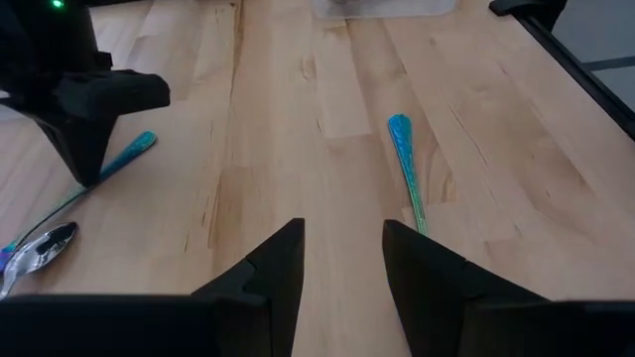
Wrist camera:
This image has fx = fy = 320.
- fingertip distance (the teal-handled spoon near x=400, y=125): 19.8cm.
